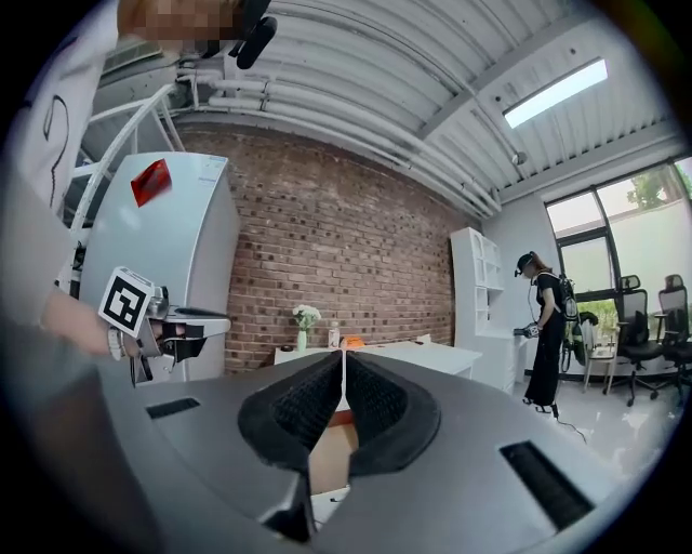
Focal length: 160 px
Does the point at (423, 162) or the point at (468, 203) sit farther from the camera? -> the point at (468, 203)
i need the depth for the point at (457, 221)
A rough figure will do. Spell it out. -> two hundred two centimetres
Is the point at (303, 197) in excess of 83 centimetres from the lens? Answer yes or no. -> yes
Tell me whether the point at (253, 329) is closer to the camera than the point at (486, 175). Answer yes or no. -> yes
